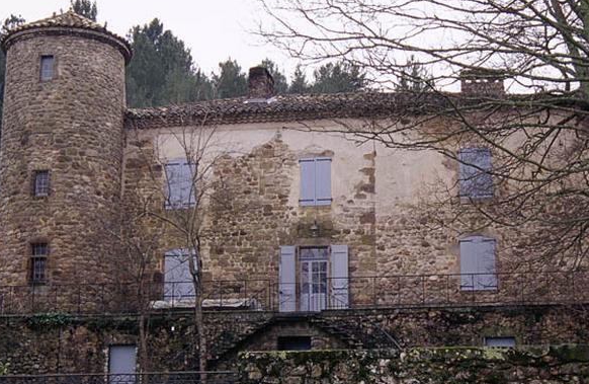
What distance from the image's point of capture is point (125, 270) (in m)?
23.5

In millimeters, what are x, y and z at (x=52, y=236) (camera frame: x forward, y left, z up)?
(22559, 6835, -1260)

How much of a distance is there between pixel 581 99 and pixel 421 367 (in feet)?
14.7

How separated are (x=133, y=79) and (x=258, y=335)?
89.8 ft

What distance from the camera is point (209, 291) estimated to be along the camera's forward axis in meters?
23.2

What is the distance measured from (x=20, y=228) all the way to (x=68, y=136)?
2.96 metres

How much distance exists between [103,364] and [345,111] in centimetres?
976

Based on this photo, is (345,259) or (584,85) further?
(345,259)

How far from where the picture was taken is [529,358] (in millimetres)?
9542

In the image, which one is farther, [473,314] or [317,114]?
[317,114]

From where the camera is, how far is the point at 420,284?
22531mm

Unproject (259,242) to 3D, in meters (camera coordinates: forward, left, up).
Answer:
(23.61, 1.04, -1.51)

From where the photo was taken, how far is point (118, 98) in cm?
2470

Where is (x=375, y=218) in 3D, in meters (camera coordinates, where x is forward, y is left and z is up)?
(23.36, -2.40, -0.78)

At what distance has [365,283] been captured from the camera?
74.7 ft

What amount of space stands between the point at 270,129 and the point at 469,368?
50.9 ft

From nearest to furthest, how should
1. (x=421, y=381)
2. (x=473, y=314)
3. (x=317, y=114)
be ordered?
1. (x=421, y=381)
2. (x=473, y=314)
3. (x=317, y=114)

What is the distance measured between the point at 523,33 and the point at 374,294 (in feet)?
43.1

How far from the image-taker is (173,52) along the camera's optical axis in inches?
1991

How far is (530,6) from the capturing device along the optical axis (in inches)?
386

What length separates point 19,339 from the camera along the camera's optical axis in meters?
21.1

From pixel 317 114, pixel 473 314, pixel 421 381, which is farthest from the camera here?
pixel 317 114
